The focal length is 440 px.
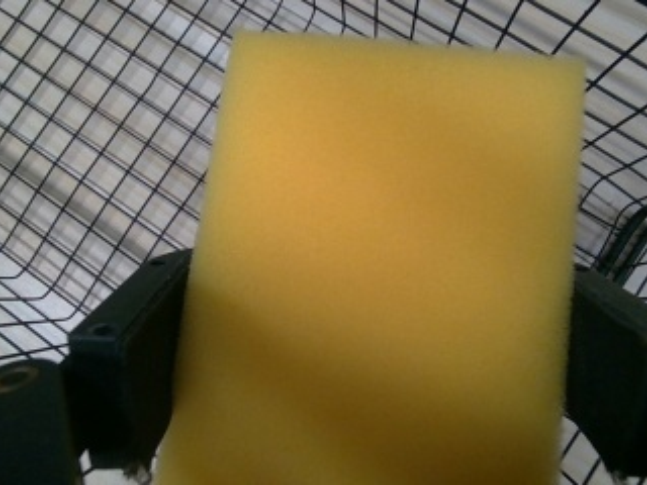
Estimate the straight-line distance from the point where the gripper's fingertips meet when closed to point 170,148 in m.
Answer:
0.092

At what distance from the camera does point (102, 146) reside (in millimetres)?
166

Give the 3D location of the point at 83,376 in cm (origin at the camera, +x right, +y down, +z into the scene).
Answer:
(-3.5, 1.9, 6.2)

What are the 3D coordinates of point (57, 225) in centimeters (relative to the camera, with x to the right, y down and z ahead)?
(-10.1, -0.7, 16.4)

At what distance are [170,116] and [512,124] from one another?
0.129 metres

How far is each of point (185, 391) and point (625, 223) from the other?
0.496 feet

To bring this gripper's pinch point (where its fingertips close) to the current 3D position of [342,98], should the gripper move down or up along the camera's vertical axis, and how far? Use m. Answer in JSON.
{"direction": "up", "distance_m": 0.032}

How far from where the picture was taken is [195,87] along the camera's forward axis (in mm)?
166

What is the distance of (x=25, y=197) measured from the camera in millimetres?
166

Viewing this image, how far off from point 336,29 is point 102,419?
0.493ft

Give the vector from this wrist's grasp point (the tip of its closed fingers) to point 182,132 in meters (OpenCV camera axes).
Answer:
(-0.060, -0.048, 0.052)

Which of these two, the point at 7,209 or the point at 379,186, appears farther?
the point at 7,209

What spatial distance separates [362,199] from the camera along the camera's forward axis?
0.078 m

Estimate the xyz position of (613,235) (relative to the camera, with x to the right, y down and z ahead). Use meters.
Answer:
(0.099, -0.002, 0.151)

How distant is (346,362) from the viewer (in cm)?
7.7

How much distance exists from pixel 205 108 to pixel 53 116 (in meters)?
0.061

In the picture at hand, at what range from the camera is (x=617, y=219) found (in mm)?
150

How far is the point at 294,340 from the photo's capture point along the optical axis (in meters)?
0.077

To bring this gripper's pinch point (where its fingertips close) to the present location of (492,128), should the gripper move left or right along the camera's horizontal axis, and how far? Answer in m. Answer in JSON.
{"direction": "right", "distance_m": 0.023}

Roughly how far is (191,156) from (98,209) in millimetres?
40

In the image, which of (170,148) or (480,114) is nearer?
(480,114)

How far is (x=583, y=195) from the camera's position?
152 mm

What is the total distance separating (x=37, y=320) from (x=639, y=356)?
0.174 m

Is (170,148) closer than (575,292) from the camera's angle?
No

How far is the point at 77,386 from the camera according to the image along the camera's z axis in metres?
0.063
